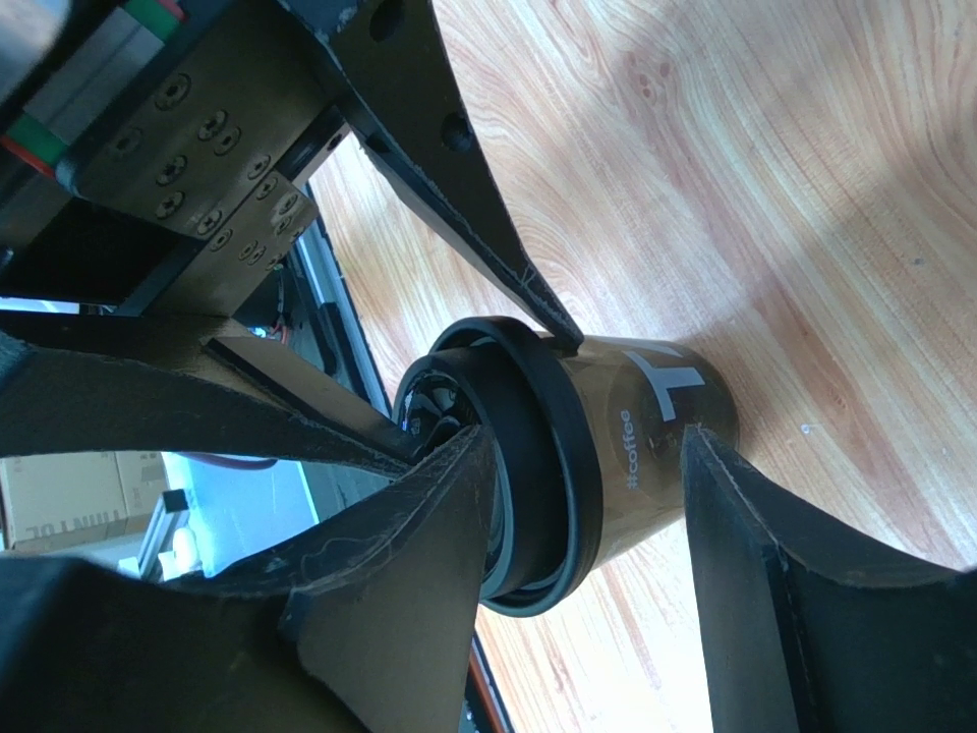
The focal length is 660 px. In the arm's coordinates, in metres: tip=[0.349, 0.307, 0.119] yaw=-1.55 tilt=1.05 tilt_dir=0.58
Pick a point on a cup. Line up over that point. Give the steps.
Cup: at (618, 443)
Where the gripper would land: (797, 399)
Error right in the image: about -0.011 m
Error up in the image: about -0.005 m
Image right, in the arm's axes = (cos(yaw), sin(yaw)) = (cos(-1.55), sin(-1.55)) = (0.021, -1.000)
Image up, in the arm's axes = (-sin(yaw), cos(yaw)) = (1.000, 0.021)
Move = error right * image right + error up * image up = -0.011 * (0.021, -1.000) + (-0.005) * (1.000, 0.021) = (-0.005, 0.011) m
Goal = tip + move = (0.349, 0.307) + (-0.005, 0.011) = (0.344, 0.318) m
Length of the move = sqrt((-0.005)^2 + 0.011^2) = 0.012 m
Lined up before the move (within 0.02 m)? 0.012 < 0.02, so yes
